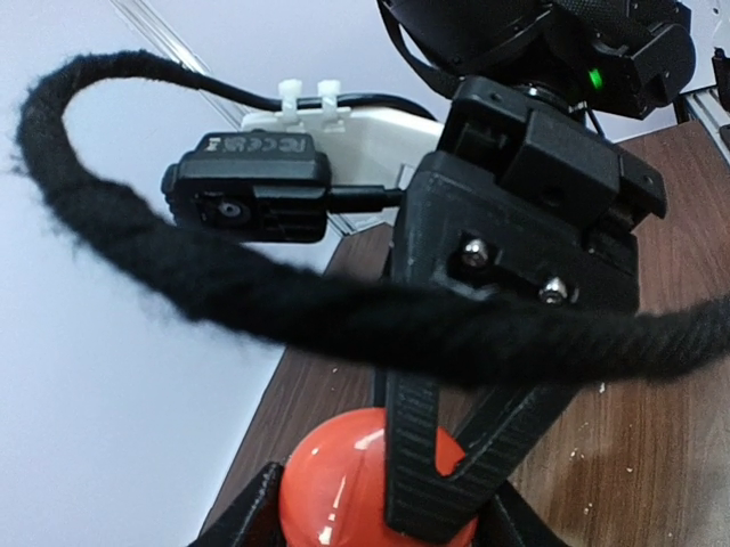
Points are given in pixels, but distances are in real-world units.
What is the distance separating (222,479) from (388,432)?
60.9 cm

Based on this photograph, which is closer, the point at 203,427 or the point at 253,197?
the point at 253,197

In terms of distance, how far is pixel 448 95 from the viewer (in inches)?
5.98

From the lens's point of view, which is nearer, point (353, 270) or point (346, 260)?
point (353, 270)

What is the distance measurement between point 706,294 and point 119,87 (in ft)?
2.925

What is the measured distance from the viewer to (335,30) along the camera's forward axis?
1.705ft

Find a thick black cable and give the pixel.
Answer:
[342,319]

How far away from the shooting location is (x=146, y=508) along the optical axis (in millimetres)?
445

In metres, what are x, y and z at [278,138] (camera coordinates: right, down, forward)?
(-0.030, -0.045, 0.110)

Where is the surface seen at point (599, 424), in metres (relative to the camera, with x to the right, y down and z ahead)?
(0.181, 0.112, 0.260)

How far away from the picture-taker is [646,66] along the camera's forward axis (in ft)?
0.382

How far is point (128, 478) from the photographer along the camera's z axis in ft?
1.446

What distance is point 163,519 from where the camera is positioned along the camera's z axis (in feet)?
1.501

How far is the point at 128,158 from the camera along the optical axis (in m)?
0.538

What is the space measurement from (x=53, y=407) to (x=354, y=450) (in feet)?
1.836

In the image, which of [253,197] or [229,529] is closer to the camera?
[229,529]

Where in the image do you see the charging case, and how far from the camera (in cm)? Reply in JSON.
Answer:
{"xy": [337, 479], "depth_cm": 7.7}

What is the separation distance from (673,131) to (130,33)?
3.124 ft

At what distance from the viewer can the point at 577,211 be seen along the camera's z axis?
8.5 cm
